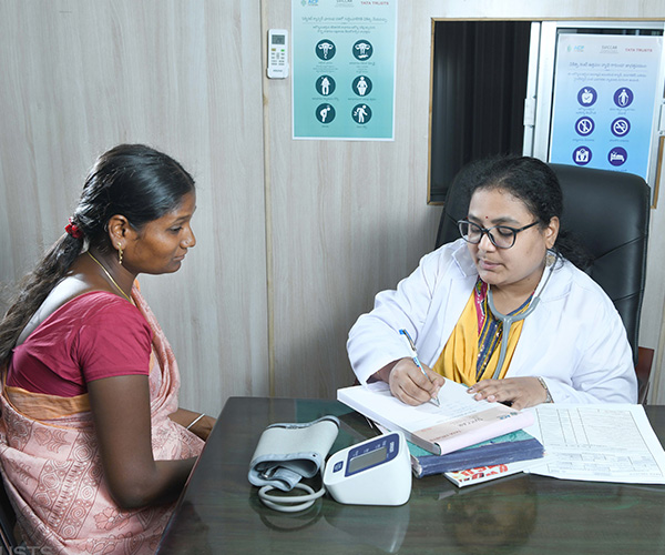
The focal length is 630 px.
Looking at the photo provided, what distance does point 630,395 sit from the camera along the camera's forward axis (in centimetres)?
153

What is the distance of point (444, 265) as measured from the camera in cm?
181

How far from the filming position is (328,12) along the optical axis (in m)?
2.33

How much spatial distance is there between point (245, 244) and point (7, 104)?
3.50 ft

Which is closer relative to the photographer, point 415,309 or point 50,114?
point 415,309

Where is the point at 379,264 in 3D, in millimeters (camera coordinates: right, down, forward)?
(192, -52, 2561)

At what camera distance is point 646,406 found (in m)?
1.31

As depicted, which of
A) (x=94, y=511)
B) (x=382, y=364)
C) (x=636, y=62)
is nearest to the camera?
(x=94, y=511)

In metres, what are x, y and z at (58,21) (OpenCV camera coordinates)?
(-1.03, -0.96, 2.37)

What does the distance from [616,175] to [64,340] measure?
1.56 m

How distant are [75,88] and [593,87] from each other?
197cm

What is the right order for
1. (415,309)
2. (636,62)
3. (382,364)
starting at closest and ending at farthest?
(382,364) < (415,309) < (636,62)

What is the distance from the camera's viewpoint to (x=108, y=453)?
111 centimetres

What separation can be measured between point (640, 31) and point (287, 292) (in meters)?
1.66

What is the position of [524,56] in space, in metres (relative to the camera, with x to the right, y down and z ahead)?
(0.72, -0.83, 2.37)

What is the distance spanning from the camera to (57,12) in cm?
236

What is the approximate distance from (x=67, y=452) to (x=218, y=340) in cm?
144

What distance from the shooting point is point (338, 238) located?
2.53 metres

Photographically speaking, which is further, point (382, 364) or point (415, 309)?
point (415, 309)

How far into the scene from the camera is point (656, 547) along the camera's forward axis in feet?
2.86

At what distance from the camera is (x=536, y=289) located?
1.66 m

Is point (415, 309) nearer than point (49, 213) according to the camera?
Yes

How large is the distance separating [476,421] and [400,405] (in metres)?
0.18
